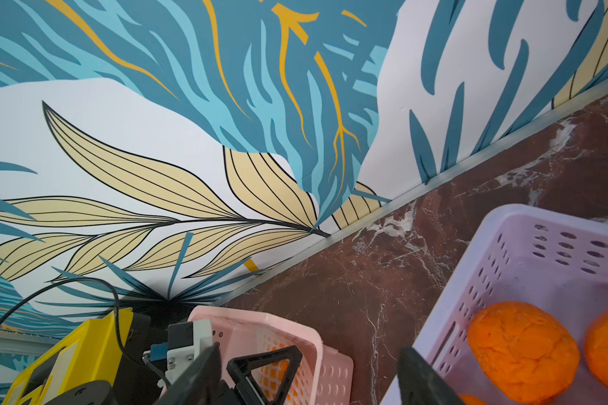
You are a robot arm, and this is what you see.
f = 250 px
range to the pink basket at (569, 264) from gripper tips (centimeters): 23.5
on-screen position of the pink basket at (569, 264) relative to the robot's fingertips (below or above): above
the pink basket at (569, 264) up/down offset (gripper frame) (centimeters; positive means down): 3.2
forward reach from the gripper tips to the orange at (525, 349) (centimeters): 4.9
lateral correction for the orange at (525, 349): right
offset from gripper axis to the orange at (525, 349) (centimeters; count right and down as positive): 14.4, 5.8
